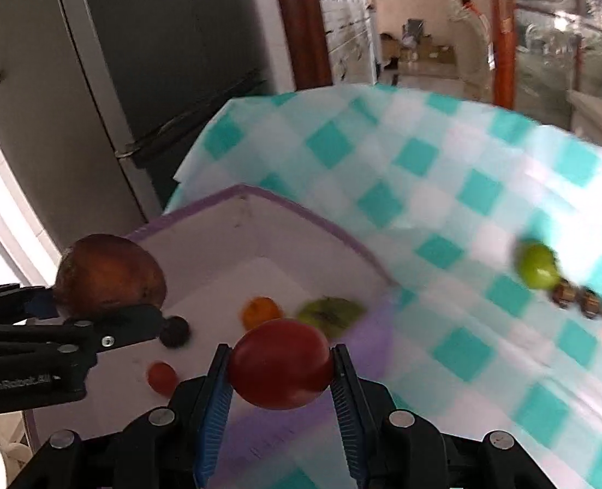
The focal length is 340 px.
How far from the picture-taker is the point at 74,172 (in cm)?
68.8

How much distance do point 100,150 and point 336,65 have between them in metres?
1.36

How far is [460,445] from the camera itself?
68 mm

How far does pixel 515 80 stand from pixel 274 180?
1.12m

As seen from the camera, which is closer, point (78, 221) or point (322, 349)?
point (322, 349)

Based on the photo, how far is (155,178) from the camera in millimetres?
673

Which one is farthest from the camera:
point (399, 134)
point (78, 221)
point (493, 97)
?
point (493, 97)

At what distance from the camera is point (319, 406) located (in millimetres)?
244

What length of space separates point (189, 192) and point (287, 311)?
196 mm

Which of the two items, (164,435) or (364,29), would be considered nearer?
(164,435)

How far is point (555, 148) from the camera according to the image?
1.127ft

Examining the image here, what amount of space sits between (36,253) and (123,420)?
3.685ft

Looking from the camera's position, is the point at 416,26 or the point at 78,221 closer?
the point at 78,221

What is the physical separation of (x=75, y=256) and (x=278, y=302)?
0.28 meters

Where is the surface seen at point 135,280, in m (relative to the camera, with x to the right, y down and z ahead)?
(-0.086, 0.017, 0.159)

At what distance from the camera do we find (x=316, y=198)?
1.504ft

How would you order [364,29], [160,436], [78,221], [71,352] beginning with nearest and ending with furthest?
[160,436] < [71,352] < [78,221] < [364,29]

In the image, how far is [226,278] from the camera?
0.45 metres

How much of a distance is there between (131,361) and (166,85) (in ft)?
1.98

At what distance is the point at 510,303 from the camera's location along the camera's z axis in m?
0.34

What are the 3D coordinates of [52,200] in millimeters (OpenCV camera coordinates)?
(-729, -149, 794)

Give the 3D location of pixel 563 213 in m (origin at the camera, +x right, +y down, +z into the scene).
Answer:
(0.347, -0.050, 0.345)

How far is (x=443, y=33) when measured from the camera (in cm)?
396.2
